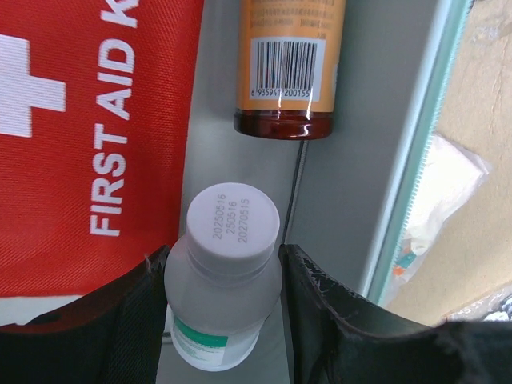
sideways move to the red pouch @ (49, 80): Left 2.7 inches.
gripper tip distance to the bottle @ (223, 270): 1.8 inches.
